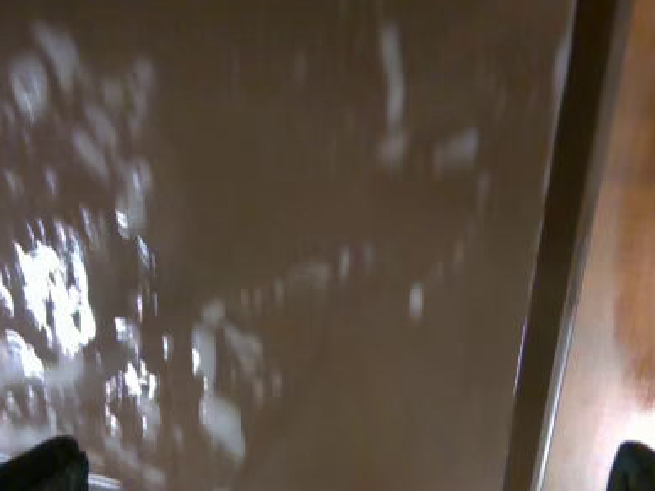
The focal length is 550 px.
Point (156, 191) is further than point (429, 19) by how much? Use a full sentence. Taking point (429, 19) as the reference, point (156, 191) is farther away by 5.0 centimeters.
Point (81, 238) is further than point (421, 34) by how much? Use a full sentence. Taking point (421, 34) as the reference, point (81, 238) is farther away by 6.7 centimeters.
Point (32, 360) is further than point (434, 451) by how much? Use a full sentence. Taking point (434, 451) as the reference, point (32, 360) is farther away by 5.6 centimeters.
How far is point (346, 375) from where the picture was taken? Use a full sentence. Seen from the camera, point (346, 375) lies at a depth of 22.1 centimeters.
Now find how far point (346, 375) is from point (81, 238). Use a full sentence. A straight line from point (81, 238) to point (346, 375) would be 12.9 centimeters long.
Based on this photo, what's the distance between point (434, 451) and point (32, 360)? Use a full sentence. Measured point to point, point (434, 451) and point (32, 360) are 20.1 centimeters apart.
